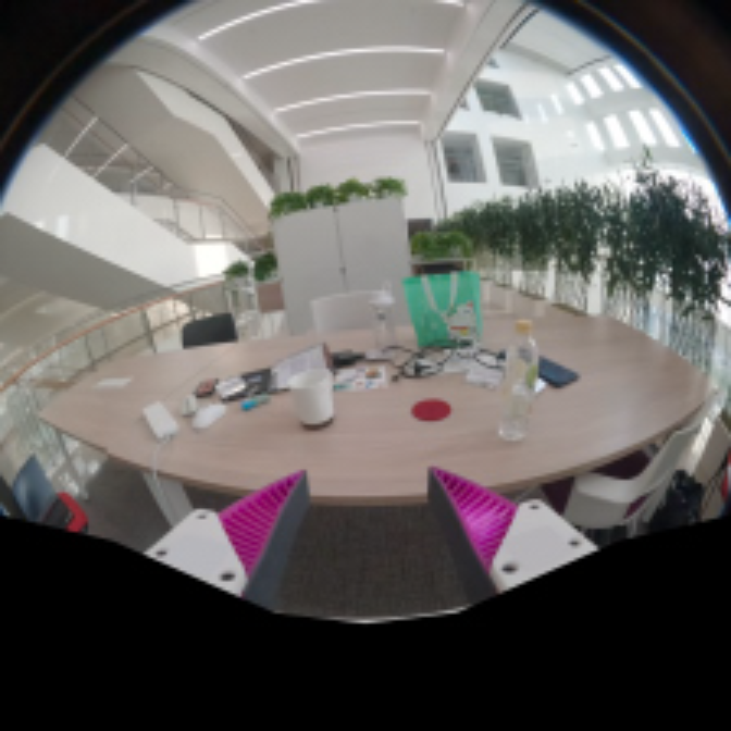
Find how much deeper the small red disc at pixel column 429, row 412 is than the round wooden table at pixel column 360, row 451 in this image. [centimeters] Leave out the unit.

9.1

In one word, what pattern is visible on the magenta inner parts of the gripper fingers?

Ribbed

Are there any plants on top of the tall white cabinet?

Yes, there are.

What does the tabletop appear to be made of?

Wood or wood-effect laminate

